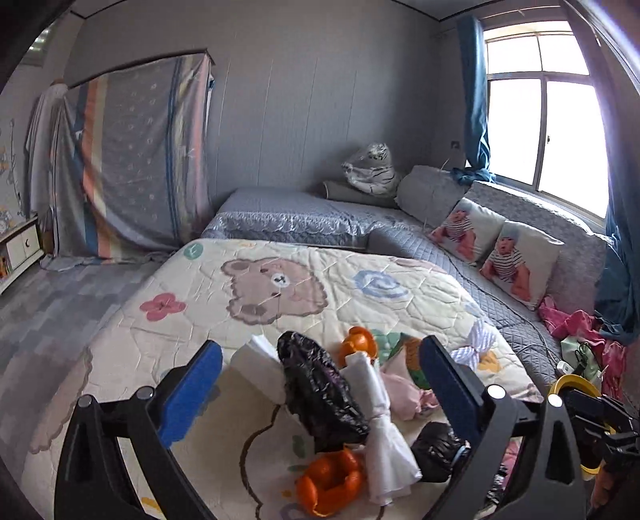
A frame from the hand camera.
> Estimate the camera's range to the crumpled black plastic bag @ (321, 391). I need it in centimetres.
about 17.7cm
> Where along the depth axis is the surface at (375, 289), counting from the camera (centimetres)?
about 50.2cm
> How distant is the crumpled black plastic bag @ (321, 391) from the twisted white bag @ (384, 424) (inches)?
about 3.1in
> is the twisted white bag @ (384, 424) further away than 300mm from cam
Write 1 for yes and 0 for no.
0
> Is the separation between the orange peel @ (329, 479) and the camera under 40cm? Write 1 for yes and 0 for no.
1
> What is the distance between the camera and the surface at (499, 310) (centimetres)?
about 75.4cm
